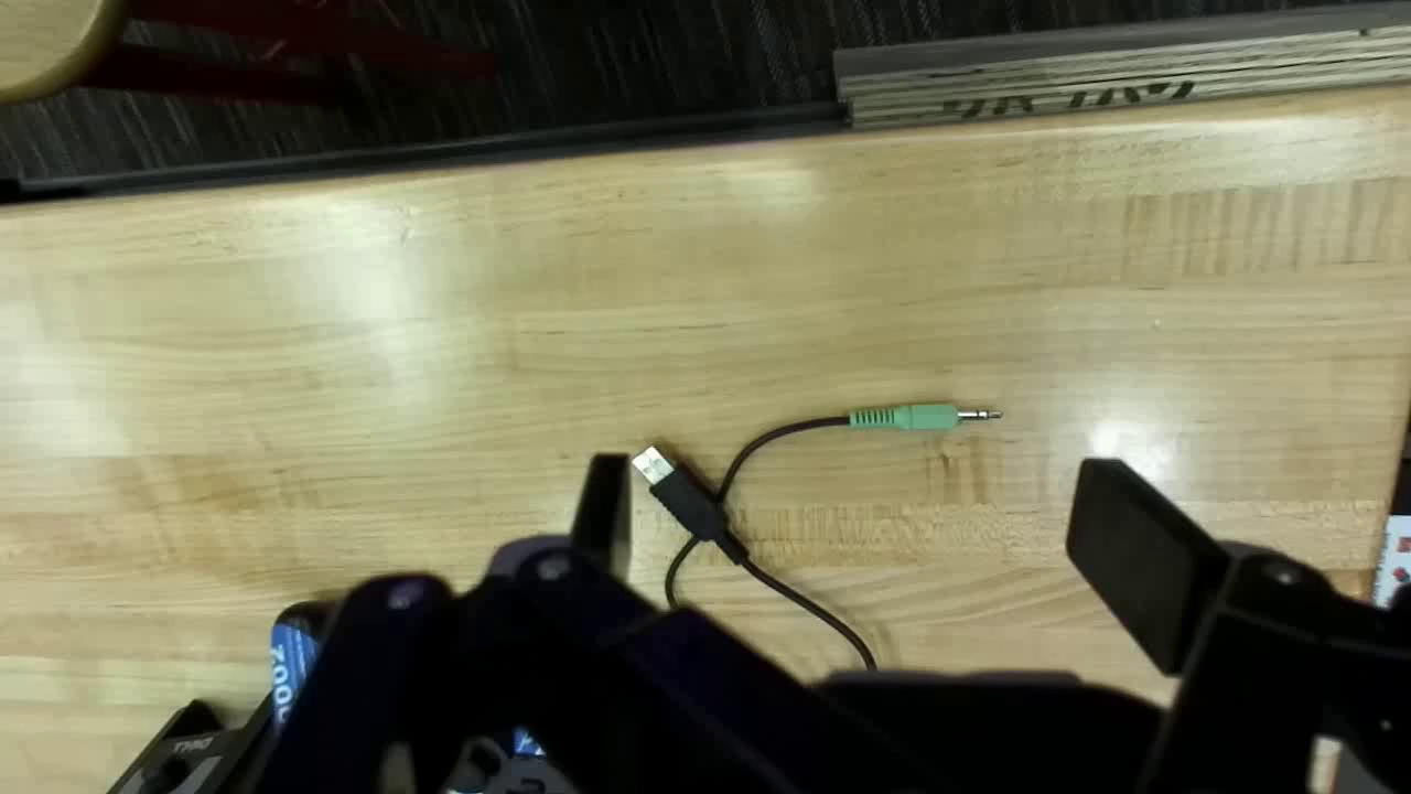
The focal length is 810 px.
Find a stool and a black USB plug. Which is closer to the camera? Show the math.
Stool: at (66, 51), depth ≈ 63.4 cm
Black USB plug: at (688, 500), depth ≈ 29.7 cm
Comparison: 29.7 < 63.4
Closer to the camera: black USB plug
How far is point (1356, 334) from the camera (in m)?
0.255
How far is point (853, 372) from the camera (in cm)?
28.4
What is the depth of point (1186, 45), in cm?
58.4
